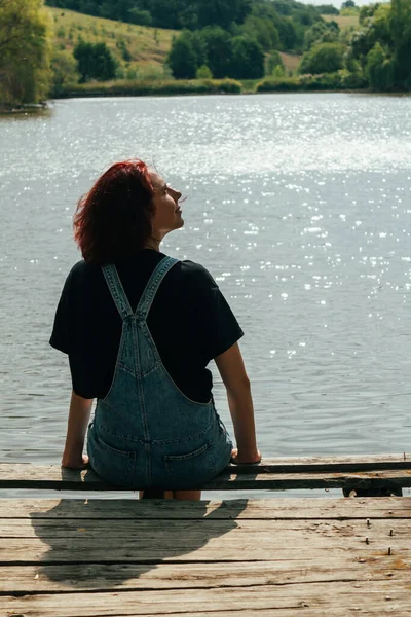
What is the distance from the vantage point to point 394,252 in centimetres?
1644

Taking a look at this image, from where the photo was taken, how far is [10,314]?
1202cm

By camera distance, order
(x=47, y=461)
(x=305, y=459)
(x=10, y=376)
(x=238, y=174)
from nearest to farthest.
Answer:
(x=305, y=459) → (x=47, y=461) → (x=10, y=376) → (x=238, y=174)

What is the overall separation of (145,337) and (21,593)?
0.93 metres

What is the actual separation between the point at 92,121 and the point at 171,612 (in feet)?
201

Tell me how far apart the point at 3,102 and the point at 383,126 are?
29.2m

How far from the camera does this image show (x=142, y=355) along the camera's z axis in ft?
11.7

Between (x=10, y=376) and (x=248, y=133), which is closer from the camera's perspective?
(x=10, y=376)

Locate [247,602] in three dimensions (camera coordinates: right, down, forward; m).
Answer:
(0.11, 0.75, 2.89)

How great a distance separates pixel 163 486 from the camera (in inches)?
145

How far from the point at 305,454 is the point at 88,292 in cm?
397

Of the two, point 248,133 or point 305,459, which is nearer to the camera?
point 305,459

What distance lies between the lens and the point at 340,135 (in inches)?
1916

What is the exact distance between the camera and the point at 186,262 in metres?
3.54

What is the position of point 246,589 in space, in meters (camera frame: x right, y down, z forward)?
(0.11, 0.74, 2.97)

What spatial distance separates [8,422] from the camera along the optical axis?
8156 millimetres

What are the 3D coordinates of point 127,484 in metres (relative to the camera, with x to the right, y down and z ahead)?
(-0.25, 0.58, 3.70)

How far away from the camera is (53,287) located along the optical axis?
1366cm

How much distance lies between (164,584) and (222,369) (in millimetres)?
891

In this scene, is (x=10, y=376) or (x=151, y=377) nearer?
(x=151, y=377)

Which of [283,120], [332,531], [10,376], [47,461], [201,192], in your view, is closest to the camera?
[332,531]

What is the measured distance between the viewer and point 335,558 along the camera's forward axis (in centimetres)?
317

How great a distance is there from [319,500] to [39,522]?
0.92 m
